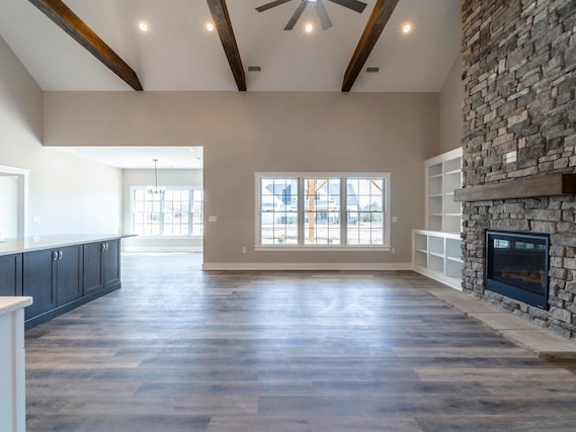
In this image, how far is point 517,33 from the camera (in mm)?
3718

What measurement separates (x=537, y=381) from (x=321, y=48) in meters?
6.01

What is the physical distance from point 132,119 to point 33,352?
5262mm

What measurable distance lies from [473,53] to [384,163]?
2693 mm

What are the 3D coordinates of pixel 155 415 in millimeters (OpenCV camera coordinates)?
(-858, 1291, 2034)

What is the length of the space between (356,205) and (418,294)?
8.84 ft

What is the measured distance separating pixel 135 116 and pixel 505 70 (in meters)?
6.71

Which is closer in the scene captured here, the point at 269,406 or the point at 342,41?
the point at 269,406

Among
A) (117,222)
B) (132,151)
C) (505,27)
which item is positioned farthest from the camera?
(117,222)

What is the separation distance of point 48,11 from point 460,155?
6.93 m

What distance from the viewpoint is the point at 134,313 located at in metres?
4.01

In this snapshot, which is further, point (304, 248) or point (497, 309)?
point (304, 248)

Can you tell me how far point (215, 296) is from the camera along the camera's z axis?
4.77 metres

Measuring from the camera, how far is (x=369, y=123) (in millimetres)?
6869

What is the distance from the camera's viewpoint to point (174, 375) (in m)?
2.50

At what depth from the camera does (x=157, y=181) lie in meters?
10.4

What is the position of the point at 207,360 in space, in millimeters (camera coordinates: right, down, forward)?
(-707, 1264, 2742)

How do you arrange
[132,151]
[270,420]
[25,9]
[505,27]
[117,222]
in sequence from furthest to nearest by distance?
[117,222] → [132,151] → [25,9] → [505,27] → [270,420]

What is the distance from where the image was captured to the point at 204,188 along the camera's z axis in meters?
6.86

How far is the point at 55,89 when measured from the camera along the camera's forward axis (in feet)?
22.3

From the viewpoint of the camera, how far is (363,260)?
692 cm

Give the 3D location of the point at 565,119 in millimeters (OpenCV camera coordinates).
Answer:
(2759, -957, 3101)

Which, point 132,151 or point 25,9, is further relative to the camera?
point 132,151
